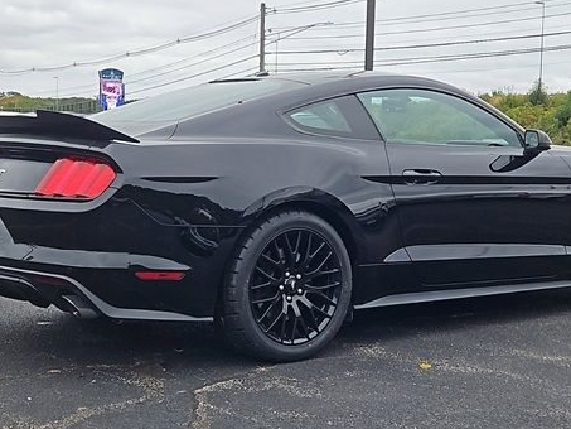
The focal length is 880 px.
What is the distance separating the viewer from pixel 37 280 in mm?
3821

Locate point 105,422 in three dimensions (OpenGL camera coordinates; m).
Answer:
(-0.68, -0.78, -3.34)

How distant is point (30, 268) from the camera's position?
383 cm

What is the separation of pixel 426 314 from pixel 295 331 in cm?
133

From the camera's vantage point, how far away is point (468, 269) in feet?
15.7

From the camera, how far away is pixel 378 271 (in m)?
4.46

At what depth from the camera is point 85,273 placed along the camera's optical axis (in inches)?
148

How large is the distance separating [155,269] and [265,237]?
53 centimetres

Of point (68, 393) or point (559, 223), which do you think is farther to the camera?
point (559, 223)

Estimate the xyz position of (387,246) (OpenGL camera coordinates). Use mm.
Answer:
(518, -163, -4468)

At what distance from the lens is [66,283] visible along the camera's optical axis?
377 cm

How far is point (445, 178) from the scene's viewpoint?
4660mm

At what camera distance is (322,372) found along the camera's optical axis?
403cm

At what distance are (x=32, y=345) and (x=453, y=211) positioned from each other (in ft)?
7.48

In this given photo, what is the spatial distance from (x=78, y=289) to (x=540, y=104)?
45.6 metres

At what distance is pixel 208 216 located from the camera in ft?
12.9

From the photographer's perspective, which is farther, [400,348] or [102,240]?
[400,348]

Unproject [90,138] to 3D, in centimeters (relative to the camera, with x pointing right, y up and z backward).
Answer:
(-86, 34, -389)

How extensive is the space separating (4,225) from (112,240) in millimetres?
549

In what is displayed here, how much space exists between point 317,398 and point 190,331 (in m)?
1.32

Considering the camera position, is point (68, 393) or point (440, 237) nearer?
point (68, 393)
